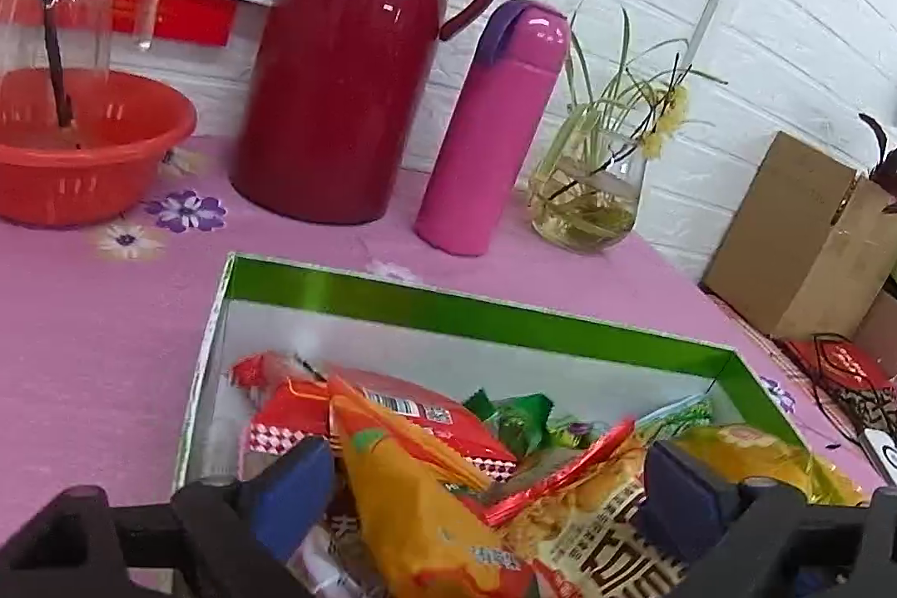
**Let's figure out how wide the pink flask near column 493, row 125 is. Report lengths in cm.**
The pink flask near column 493, row 125: about 6.2cm.

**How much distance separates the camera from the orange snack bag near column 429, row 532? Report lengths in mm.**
130mm.

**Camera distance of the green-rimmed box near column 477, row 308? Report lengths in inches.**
The green-rimmed box near column 477, row 308 sits about 11.3in away.

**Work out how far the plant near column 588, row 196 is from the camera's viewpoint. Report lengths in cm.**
Estimated at 55.7cm.

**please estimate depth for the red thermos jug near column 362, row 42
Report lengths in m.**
I'd estimate 0.396m.

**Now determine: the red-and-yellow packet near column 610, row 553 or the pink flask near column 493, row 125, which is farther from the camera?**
The pink flask, by depth.

